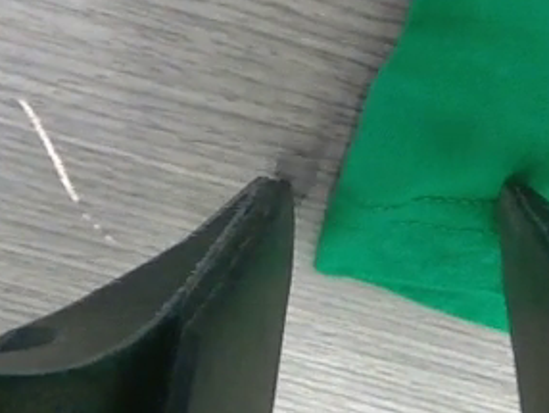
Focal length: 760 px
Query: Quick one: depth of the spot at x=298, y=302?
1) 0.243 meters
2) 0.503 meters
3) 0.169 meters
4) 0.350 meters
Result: 3
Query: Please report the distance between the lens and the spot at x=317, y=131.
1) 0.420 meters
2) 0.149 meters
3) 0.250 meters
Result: 2
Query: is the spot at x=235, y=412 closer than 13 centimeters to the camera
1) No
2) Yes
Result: 2
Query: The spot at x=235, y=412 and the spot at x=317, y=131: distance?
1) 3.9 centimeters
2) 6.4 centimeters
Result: 2
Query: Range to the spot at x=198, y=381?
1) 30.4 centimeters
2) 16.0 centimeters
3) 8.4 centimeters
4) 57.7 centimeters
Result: 3
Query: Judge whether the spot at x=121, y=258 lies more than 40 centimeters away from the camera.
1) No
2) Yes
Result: 1
